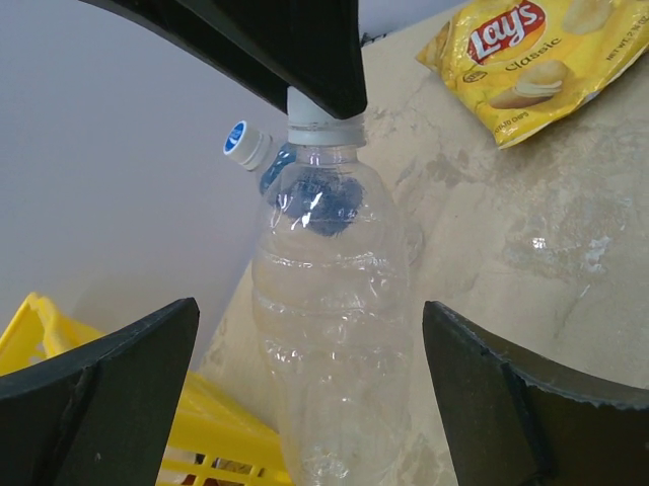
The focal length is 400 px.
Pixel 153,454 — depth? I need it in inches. 4.4
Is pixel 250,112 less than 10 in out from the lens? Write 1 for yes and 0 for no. 0
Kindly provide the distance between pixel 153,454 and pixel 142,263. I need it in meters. 0.488
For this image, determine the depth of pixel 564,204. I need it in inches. 12.5
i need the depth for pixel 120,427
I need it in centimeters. 9.3
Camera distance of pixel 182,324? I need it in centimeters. 13.2
